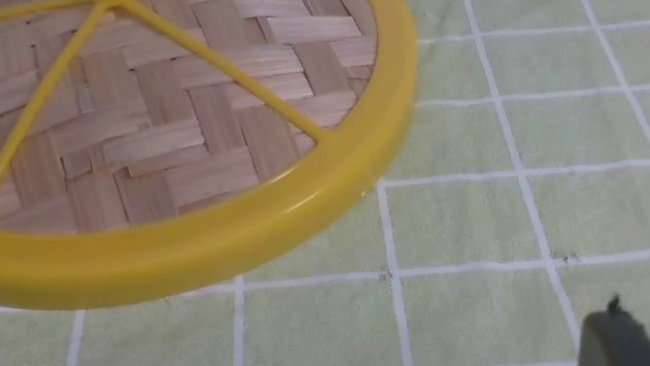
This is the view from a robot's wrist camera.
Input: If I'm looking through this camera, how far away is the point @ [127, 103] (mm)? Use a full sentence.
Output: In camera coordinates, the point @ [127, 103] has a depth of 308 millimeters.
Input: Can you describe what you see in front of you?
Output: I see part of a round item with a glossy yellow rim and thin yellow spokes over a woven, tan surface. It rests on a pale green surface crossed by white lines. A dark tip, probably part of my gripper, shows at the lower right corner.
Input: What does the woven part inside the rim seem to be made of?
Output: It seems to be made of flat strips of bamboo or a similar plant material.
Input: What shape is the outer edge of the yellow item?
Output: Rounded, like a circle
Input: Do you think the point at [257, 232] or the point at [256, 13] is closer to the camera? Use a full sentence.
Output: Comparing how far the point at [257, 232] and the point at [256, 13] are from the camera, the nearer is the point at [257, 232].
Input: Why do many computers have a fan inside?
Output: The fan moves air through the computer to keep its parts from overheating.
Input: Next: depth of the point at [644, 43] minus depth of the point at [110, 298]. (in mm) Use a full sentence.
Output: The front-to-back separation from the point at [110, 298] back to the point at [644, 43] is 80 millimeters.
